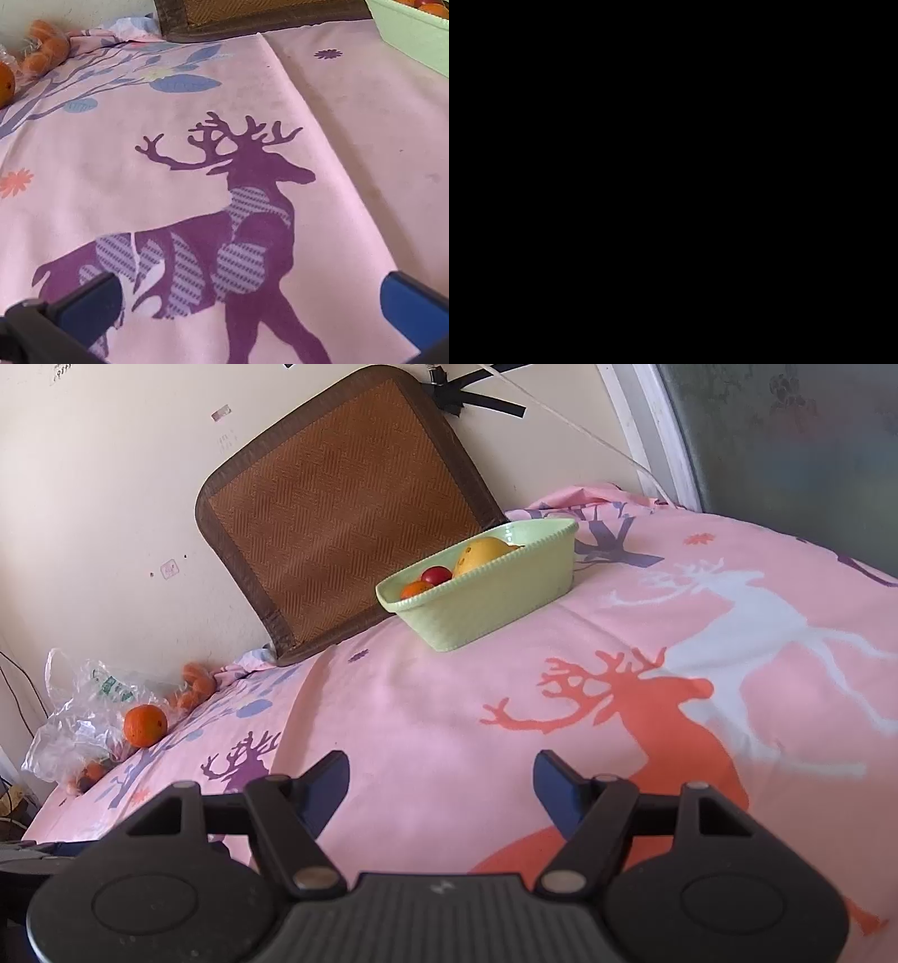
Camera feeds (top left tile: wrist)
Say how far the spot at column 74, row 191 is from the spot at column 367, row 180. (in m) 0.181 metres.
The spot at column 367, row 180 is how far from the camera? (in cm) 21.8 centimetres.
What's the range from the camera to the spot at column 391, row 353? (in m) 0.144 metres.
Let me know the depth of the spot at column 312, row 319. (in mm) 164 millimetres.
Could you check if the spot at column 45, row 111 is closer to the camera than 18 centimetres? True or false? False.
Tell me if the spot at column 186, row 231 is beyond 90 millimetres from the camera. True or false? True.
